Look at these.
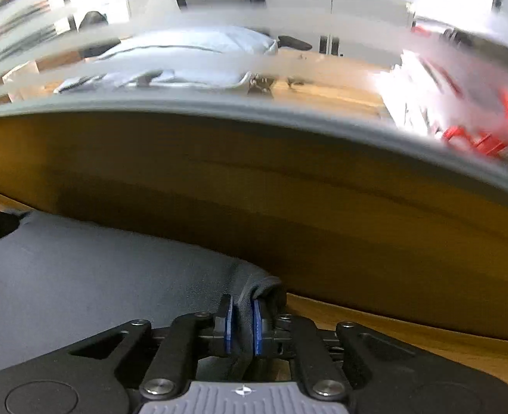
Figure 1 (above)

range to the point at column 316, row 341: 7.7 cm
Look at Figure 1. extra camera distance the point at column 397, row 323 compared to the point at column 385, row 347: 9.5 cm
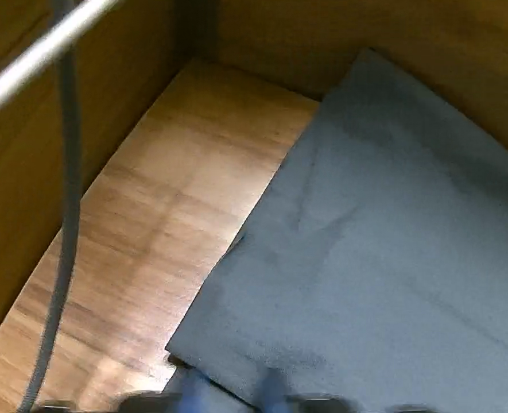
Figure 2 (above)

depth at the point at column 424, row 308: 16.1 cm
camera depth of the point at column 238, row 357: 14.6 cm
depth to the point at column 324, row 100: 21.1 cm
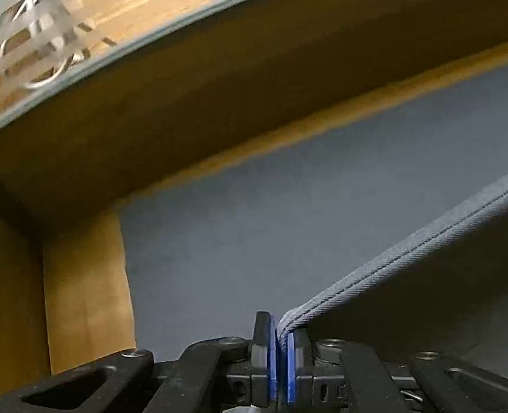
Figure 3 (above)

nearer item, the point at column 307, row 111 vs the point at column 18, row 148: the point at column 18, row 148
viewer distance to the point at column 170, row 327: 29.1 cm
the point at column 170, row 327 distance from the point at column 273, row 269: 8.1 cm
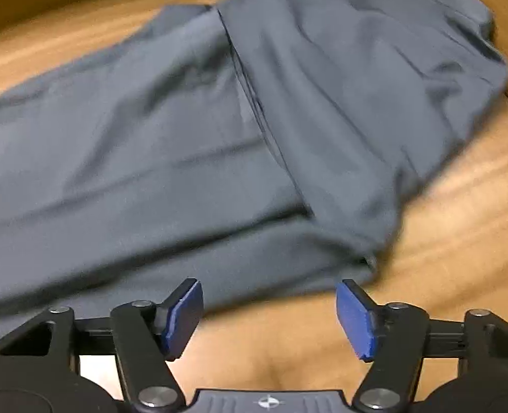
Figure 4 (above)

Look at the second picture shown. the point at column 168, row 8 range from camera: 21.3 cm
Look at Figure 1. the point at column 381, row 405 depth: 4.5 cm
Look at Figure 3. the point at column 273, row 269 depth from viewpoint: 29.3 cm
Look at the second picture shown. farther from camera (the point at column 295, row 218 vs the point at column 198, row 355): the point at column 295, row 218
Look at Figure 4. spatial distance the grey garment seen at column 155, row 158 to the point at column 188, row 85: 7.5 cm
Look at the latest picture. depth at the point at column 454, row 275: 25.1 cm
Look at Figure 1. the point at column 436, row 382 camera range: 4.9 cm
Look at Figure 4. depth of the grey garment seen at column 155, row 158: 28.1 cm
